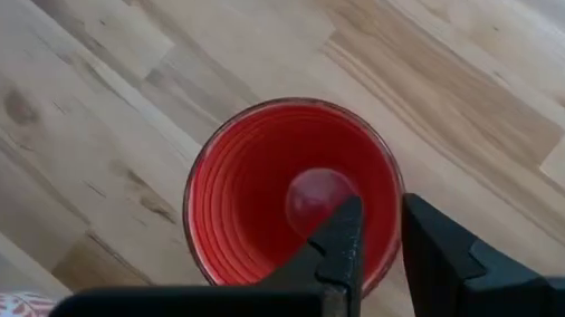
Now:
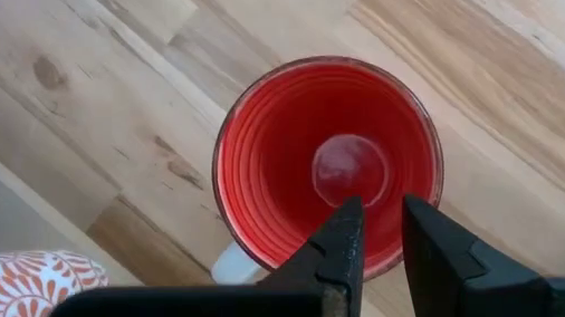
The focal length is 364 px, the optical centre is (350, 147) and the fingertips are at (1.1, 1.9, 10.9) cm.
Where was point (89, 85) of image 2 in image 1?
[62, 119]
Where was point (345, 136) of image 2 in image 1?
[319, 170]
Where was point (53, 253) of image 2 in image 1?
[13, 296]
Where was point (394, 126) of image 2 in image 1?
[361, 162]
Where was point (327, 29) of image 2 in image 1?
[301, 65]
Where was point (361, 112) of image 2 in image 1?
[333, 148]
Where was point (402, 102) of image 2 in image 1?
[368, 140]
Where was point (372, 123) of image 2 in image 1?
[343, 158]
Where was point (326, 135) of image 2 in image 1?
[298, 169]
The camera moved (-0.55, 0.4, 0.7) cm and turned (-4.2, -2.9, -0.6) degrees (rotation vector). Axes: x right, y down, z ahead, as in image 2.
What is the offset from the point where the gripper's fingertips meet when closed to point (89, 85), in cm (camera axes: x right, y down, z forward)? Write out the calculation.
Same point in image 1: (62, 119)
Lens distortion: small
Corrected for the turn = (62, 119) rotated by (4.2, 2.9, 0.6) degrees = (89, 91)
Parallax in y = 91 − 85 = 6 px, too small to triangulate
Estimated depth ≈ 26.2 cm
Right of the camera ≈ -19.0 cm
Down from the camera ≈ -4.5 cm
Offset = (right, down, depth) − fingertips = (-19.0, -4.5, 26.2) − (1.1, 1.9, 10.9) = (-20.1, -6.4, 15.3) cm
Would closing now pinch that exact spot? no
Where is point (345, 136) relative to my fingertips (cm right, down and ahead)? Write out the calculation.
Same point in image 1: (319, 170)
Lens distortion: small
Corrected for the turn = (319, 170) rotated by (4.2, 2.9, 0.6) degrees = (337, 143)
Parallax in x = 337 − 345 = -8 px, too small to triangulate
Estimated depth ≈ 20.1 cm
Right of the camera = (x − centre x) × depth / focal length = (345 − 350) × 20.1 / 364 = -0.3 cm
Down from the camera = (y − centre y) × depth / focal length = (136 − 147) × 20.1 / 364 = -0.6 cm
Offset = (right, down, depth) − fingertips = (-0.3, -0.6, 20.1) − (1.1, 1.9, 10.9) = (-1.4, -2.5, 9.2) cm
Would closing now pinch that exact spot? no
